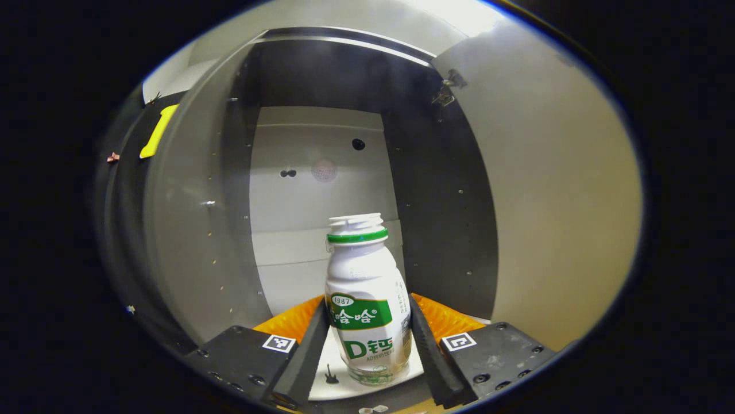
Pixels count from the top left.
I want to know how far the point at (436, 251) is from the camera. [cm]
About 35.5 centimetres.
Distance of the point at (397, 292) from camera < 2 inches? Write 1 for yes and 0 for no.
0
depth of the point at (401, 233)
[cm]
About 47.2 centimetres.
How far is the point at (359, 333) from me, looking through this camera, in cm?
About 8.8 centimetres.
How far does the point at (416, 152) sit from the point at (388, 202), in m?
About 0.163 metres.
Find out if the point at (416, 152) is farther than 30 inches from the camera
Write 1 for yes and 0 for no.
0
